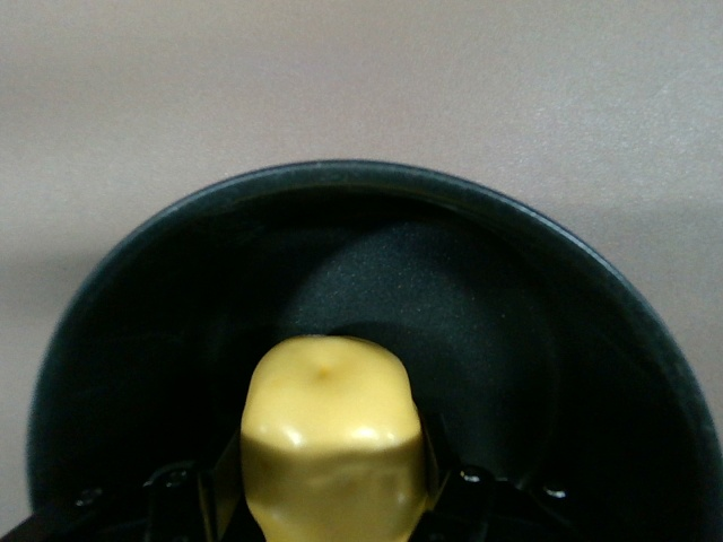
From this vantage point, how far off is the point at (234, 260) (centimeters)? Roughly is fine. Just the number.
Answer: 18
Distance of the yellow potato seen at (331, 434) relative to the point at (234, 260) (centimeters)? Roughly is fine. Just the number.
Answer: 8
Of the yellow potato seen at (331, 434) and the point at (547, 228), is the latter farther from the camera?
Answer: no
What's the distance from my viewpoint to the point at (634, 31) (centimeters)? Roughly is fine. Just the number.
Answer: 15
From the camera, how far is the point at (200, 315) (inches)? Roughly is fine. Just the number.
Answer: 7
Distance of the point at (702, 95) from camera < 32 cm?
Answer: yes
